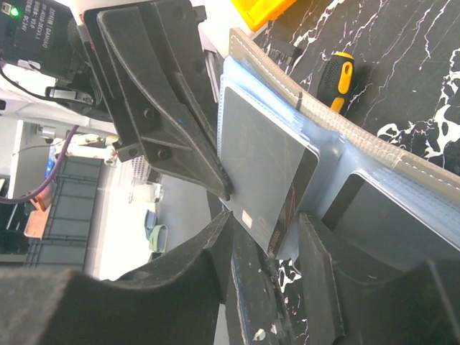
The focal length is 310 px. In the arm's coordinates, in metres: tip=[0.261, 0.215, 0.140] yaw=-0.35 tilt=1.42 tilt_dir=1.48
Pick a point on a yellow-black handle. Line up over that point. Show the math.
Yellow-black handle: pixel (337, 75)
Spot straight below the gripper: (276, 217)
Gap right in the image ≈ -0.036 m, ignoring height (the point only appears right of the landing spot because of the viewpoint)
Gap up in the image ≈ 0.154 m
Image right, in the arm's axes = (cos(yaw), sin(yaw)) = (cos(-0.35), sin(-0.35)) = (0.939, -0.343)
Image up, in the arm's axes = (-sin(yaw), cos(yaw)) = (0.343, 0.939)
Move = gap right · image right + gap up · image up = -0.036 · (0.939, -0.343) + 0.154 · (0.343, 0.939) = (0.019, 0.157) m
Goal = tip + move = (0.261, 0.215) + (0.019, 0.157) = (0.280, 0.372) m
Distance to move = √(0.019² + 0.157²) = 0.158 m
Lined up to begin with (within 0.02 m)? 0.158 ≥ 0.02, so no
